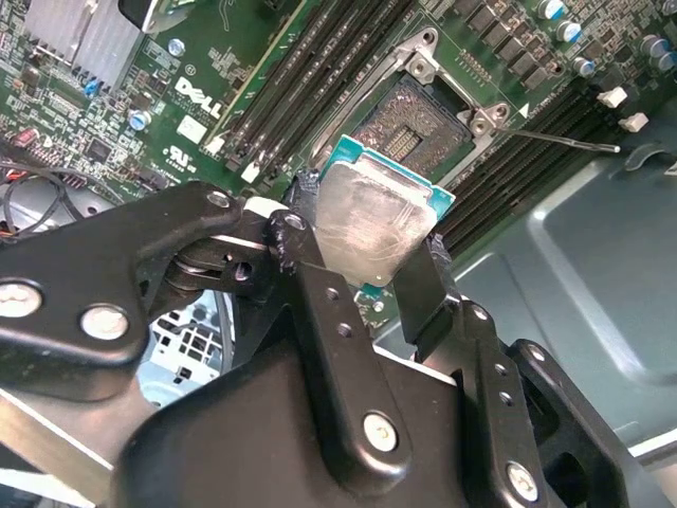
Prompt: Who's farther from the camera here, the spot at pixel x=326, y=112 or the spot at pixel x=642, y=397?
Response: The spot at pixel x=326, y=112

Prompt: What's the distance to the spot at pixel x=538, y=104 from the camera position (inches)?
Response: About 8.7 inches

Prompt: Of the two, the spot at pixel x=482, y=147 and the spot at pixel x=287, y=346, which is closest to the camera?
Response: The spot at pixel x=287, y=346

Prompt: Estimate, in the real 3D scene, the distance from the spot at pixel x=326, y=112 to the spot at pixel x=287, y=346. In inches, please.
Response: About 6.7 inches

